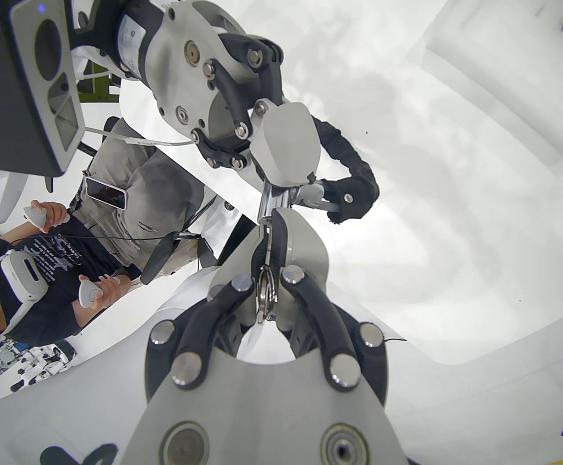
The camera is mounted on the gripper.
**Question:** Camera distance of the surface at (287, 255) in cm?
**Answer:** 9.9

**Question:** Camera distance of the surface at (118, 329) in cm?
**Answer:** 257.2

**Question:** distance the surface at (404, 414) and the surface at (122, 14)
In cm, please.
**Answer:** 241.7

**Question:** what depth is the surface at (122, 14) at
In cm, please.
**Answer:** 11.6

